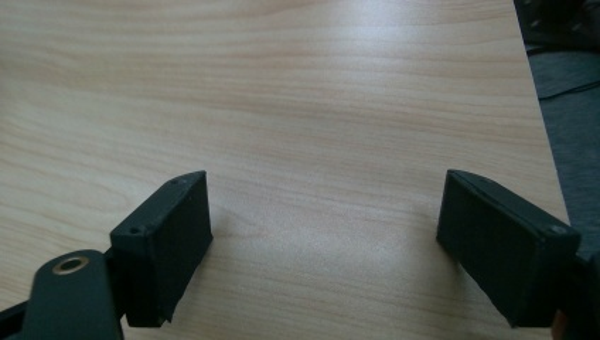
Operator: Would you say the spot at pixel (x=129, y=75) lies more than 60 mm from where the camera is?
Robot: Yes.
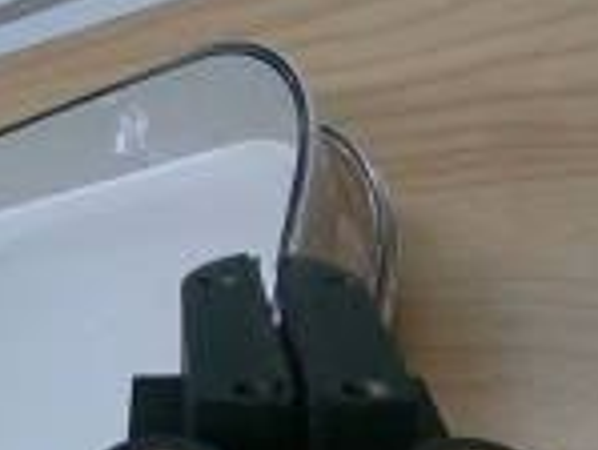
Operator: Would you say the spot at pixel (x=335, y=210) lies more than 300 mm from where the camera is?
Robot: No.
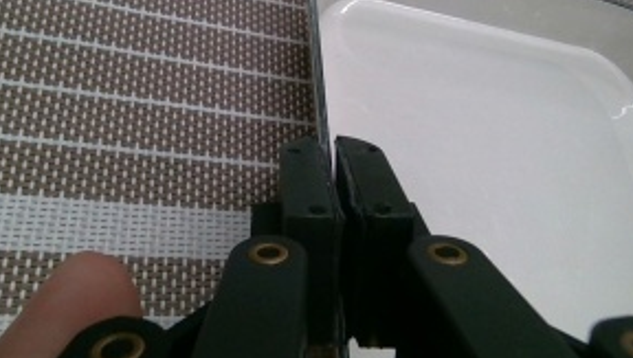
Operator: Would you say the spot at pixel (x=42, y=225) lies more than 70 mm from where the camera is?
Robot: Yes.
